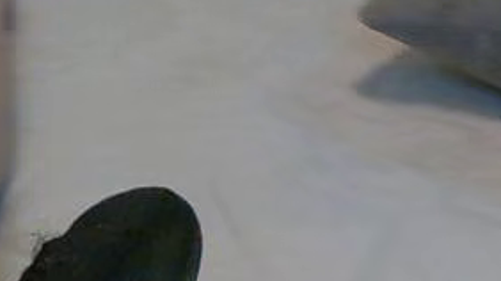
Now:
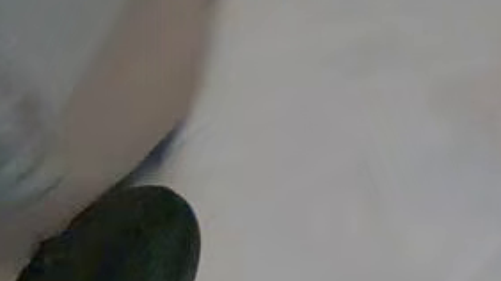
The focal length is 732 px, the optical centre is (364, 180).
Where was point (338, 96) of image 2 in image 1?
[172, 119]
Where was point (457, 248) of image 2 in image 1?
[326, 258]
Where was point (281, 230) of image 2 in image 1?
hidden
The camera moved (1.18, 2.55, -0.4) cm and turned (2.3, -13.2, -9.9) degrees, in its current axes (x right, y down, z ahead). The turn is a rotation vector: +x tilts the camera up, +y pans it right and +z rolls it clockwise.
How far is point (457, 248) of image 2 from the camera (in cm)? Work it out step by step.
In image 1: (326, 258)
Lens distortion: small
Without the rotation = (326, 258) rotated by (-2.3, 13.2, 9.9) degrees = (480, 296)
Parallax in y = 296 - 248 = 48 px
Pixels from centre = 296 - 180 = 116 px
Depth = (focal length * move down - pixels from centre * move ahead) / parallax = (732 * 2.55 - 116 * (-0.4)) / 48 = (1866.6 - (-46.4)) / 48 = 1913 / 48 = 39.9 cm
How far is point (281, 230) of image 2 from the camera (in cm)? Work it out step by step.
In image 1: hidden, so can't triangulate
Estimated depth ~ 40.5 cm
